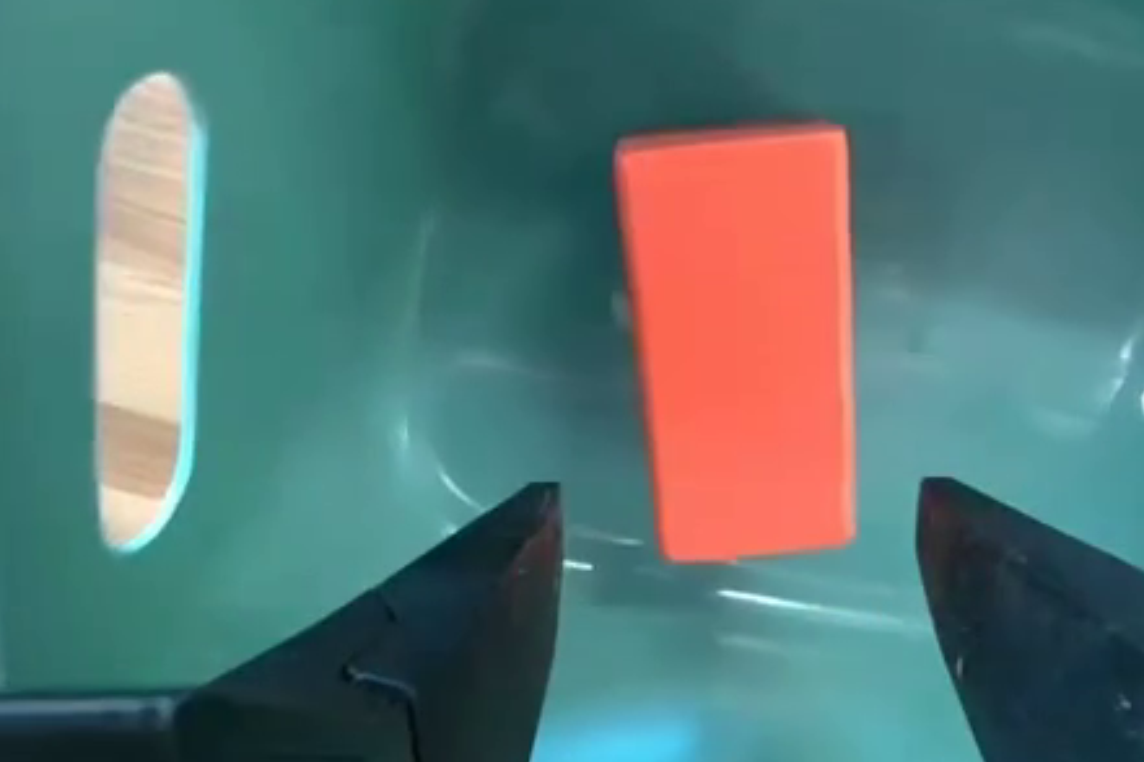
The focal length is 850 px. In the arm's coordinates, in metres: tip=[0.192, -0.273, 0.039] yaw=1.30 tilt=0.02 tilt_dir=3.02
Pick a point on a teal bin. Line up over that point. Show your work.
Teal bin: pixel (29, 291)
Where the gripper would land: (741, 468)
Offset right in the image ≈ -0.061 m
Offset up in the image ≈ 0.038 m
Image right, in the arm's axes = (cos(yaw), sin(yaw)) = (cos(1.30), sin(1.30)) = (0.267, 0.964)
Image up, in the arm's axes = (-sin(yaw), cos(yaw)) = (-0.964, 0.267)
Move = offset right * image right + offset up * image up = -0.061 * (0.267, 0.964) + 0.038 * (-0.964, 0.267) = (-0.053, -0.049) m
Target = tip + move = (0.192, -0.273) + (-0.053, -0.049) = (0.139, -0.322) m
Length of the move = sqrt((-0.053)^2 + (-0.049)^2) = 0.072 m
Lined up before the move (within 0.02 m)? 0.072 >= 0.02, so no
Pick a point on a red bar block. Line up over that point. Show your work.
Red bar block: pixel (732, 346)
Where the gripper would land: (741, 468)
Offset right in the image ≈ -0.002 m
Offset up in the image ≈ 0.018 m
Image right, in the arm's axes = (cos(yaw), sin(yaw)) = (cos(1.30), sin(1.30)) = (0.267, 0.964)
Image up, in the arm's axes = (-sin(yaw), cos(yaw)) = (-0.964, 0.267)
Move = offset right * image right + offset up * image up = -0.002 * (0.267, 0.964) + 0.018 * (-0.964, 0.267) = (-0.018, 0.003) m
Target = tip + move = (0.192, -0.273) + (-0.018, 0.003) = (0.174, -0.270) m
Length of the move = sqrt((-0.018)^2 + 0.003^2) = 0.018 m
Lined up before the move (within 0.02 m)? 0.018 < 0.02, so yes
